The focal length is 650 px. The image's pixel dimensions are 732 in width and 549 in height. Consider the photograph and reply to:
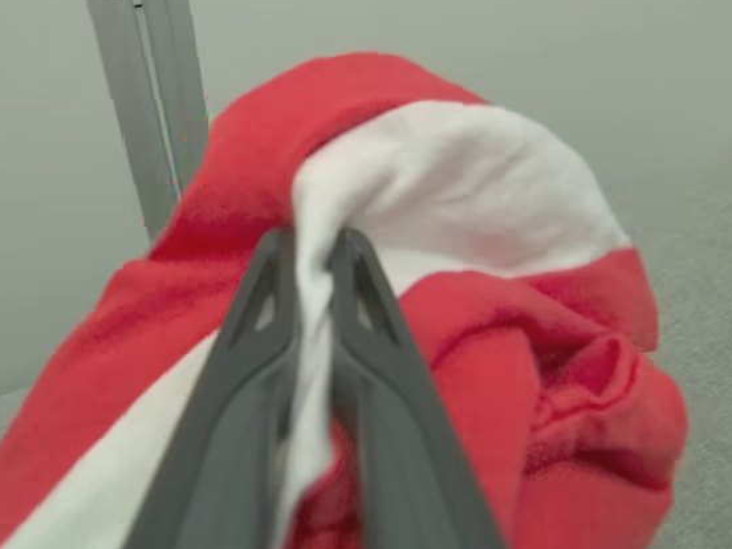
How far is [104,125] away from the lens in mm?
499

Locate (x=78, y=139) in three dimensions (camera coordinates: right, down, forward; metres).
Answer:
(-0.231, -0.108, 0.495)

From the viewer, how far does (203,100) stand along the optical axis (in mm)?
523

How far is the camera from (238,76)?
52.4cm

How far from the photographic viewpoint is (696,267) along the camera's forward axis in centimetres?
36.9

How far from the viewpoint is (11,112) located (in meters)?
0.460

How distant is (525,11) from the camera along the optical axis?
62.1 centimetres

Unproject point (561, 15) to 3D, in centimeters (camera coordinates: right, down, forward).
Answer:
(19.2, -25.6, 64.3)

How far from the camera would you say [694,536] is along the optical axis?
23.8 cm

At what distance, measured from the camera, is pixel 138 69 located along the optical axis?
48.6 cm

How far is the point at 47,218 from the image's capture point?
51.9cm
